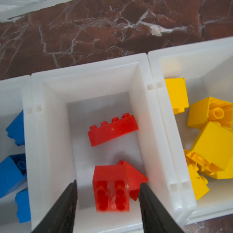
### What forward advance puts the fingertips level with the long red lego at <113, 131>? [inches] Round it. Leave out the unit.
3

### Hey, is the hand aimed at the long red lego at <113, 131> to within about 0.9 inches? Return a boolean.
true

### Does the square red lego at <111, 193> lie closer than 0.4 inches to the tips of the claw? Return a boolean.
false

